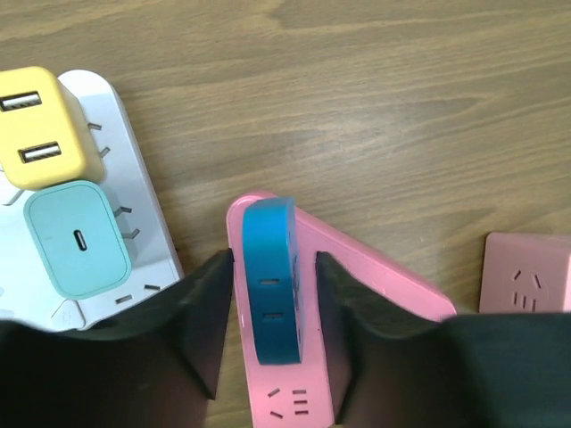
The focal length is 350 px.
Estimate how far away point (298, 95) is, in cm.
20.6
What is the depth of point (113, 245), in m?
0.131
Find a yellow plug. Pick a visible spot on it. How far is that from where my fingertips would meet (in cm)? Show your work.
Where the fingertips would meet: at (274, 257), depth ≈ 14.9 cm
Yellow plug: at (48, 149), depth ≈ 12.2 cm
Forward = object depth - fingertip depth = 12.2 - 14.9 = -2.7 cm
Right of the fingertips ≈ -7.8 cm
Down from the fingertips ≈ -4.1 cm
Total distance = √(forward² + right² + down²) = √((-2.7)² + (-7.8)² + (-4.1)²) = 9.2 cm
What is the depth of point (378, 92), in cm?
21.3
